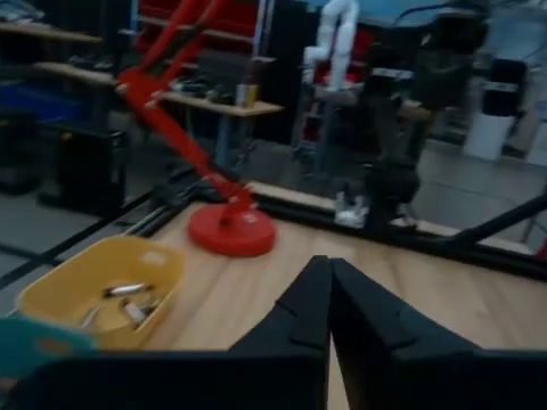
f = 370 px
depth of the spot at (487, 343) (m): 0.460
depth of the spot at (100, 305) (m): 0.409
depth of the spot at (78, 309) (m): 0.397
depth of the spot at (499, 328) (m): 0.494
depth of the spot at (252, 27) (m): 3.308
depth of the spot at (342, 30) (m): 2.353
